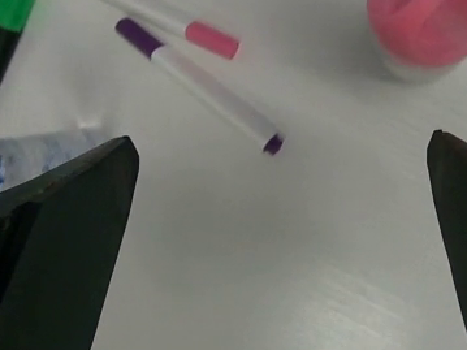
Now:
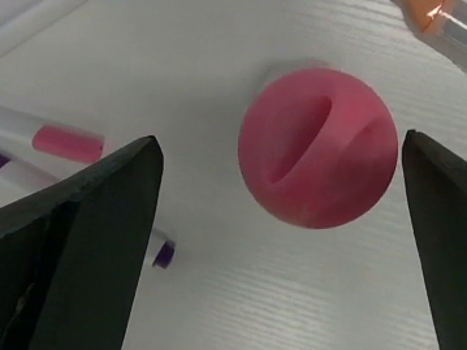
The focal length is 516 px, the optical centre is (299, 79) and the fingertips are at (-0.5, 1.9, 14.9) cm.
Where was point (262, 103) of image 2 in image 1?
out of view
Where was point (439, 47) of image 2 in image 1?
out of view
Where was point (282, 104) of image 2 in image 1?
out of view
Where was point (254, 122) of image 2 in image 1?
out of view
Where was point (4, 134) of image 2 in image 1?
[164, 23]
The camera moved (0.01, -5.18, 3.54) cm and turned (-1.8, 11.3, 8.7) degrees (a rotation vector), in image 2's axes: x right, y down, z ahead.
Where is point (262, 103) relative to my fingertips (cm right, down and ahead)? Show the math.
Same point in image 1: out of view, so can't triangulate
Depth ≈ 13.4 cm
Right of the camera = (x − centre x) × depth ÷ focal length = (262 − 299) × 13.4 ÷ 516 = -1.0 cm
Down from the camera = (y − centre y) × depth ÷ focal length = (103 − 79) × 13.4 ÷ 516 = 0.6 cm
Offset = (right, down, depth) − fingertips = (-1.0, 0.6, 13.4) − (-0.5, 1.9, 14.9) = (-0.5, -1.3, -1.5) cm
Between the fingers? no
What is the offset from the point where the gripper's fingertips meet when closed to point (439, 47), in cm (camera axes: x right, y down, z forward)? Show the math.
Same point in image 1: out of view, so can't triangulate
Depth ≈ 25.2 cm
Right of the camera = (x − centre x) × depth ÷ focal length = (439 − 299) × 25.2 ÷ 516 = 6.8 cm
Down from the camera = (y − centre y) × depth ÷ focal length = (47 − 79) × 25.2 ÷ 516 = -1.6 cm
Offset = (right, down, depth) − fingertips = (6.8, -1.6, 25.2) − (-0.5, 1.9, 14.9) = (7.3, -3.5, 10.3) cm
Between the fingers? no
